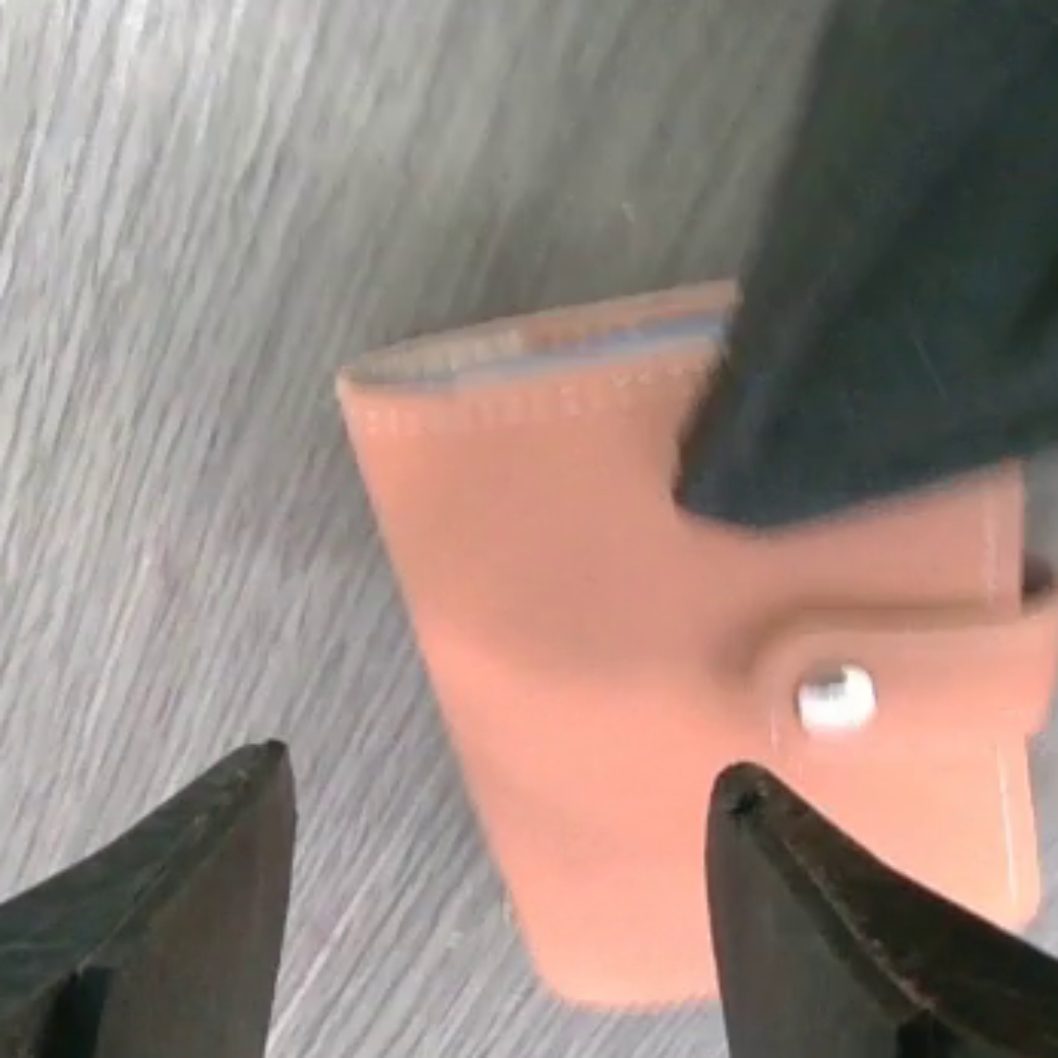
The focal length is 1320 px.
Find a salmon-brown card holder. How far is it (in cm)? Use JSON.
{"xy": [657, 647], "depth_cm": 16.0}
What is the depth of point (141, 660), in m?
0.185
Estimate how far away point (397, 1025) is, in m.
0.233
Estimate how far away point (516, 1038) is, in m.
0.237
